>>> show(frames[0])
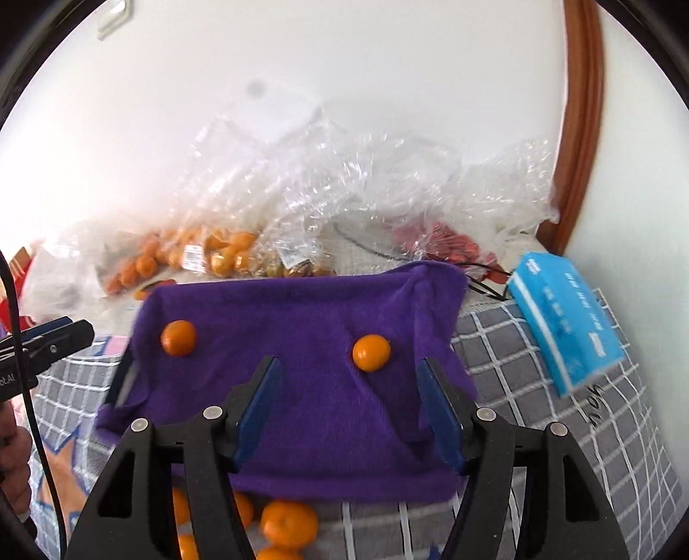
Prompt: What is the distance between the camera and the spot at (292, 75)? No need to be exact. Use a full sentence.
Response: Looking through the camera, the spot at (292, 75) is about 27 cm away.

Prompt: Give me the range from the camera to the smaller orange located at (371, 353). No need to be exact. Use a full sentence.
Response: The depth of the smaller orange located at (371, 353) is 22 cm.

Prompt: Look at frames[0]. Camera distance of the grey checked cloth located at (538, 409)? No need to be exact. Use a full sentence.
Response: From where the picture was taken, the grey checked cloth located at (538, 409) is about 18 cm away.

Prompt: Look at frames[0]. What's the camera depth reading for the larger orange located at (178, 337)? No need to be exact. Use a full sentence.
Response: The larger orange located at (178, 337) has a depth from the camera of 23 cm.

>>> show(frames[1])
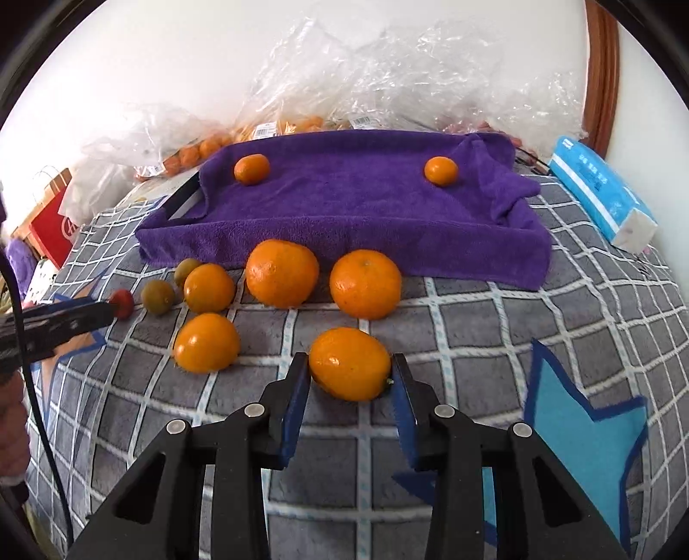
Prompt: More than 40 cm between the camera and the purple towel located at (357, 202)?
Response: no

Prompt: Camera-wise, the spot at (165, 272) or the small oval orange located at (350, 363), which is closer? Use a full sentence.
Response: Between the spot at (165, 272) and the small oval orange located at (350, 363), the lens is nearest to the small oval orange located at (350, 363).

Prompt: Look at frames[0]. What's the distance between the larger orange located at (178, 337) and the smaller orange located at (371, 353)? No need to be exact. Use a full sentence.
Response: The real-world distance between the larger orange located at (178, 337) and the smaller orange located at (371, 353) is approximately 20 cm.

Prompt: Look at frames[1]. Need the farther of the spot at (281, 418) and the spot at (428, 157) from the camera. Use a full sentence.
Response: Between the spot at (428, 157) and the spot at (281, 418), the one that lies farther from the camera is the spot at (428, 157).

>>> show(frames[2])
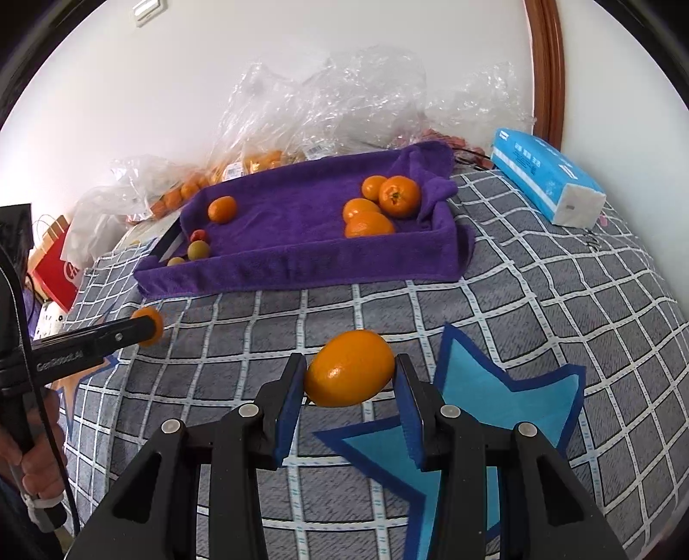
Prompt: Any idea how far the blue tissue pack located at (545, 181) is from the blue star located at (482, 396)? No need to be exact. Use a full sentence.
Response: The estimated distance from the blue star located at (482, 396) to the blue tissue pack located at (545, 181) is 24 cm.

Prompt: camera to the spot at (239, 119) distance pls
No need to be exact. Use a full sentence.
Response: Judging by eye, the spot at (239, 119) is 37 cm from the camera.

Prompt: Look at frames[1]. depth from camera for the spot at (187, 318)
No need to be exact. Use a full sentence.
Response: The depth at the spot at (187, 318) is 16 cm.

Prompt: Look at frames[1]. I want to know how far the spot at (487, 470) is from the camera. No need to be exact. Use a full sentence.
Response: The range from the camera to the spot at (487, 470) is 9 cm.

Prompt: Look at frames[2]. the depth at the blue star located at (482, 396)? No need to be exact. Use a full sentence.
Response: Measured from the camera, the blue star located at (482, 396) is 13 cm away.

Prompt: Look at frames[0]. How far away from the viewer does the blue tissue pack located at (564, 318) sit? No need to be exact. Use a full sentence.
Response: Relative to the camera, the blue tissue pack located at (564, 318) sits at a depth of 19 cm.

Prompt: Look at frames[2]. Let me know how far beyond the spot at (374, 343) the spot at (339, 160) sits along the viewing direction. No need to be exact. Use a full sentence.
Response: Seen from the camera, the spot at (339, 160) lies further off than the spot at (374, 343) by about 22 cm.

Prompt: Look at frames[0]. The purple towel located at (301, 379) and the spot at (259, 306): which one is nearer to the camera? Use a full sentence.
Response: Of the purple towel located at (301, 379) and the spot at (259, 306), the one in front from the camera's view is the purple towel located at (301, 379).

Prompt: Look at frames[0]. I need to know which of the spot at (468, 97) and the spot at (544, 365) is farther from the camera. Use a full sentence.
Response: Of the spot at (468, 97) and the spot at (544, 365), the more remote from the camera is the spot at (468, 97).

